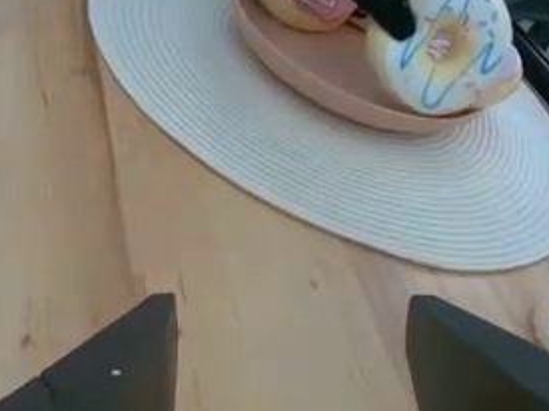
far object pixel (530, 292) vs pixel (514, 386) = pixel (530, 292)
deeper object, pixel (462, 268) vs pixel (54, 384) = pixel (462, 268)
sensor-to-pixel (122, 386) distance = 2.8 inches
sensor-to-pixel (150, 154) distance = 12.8 inches
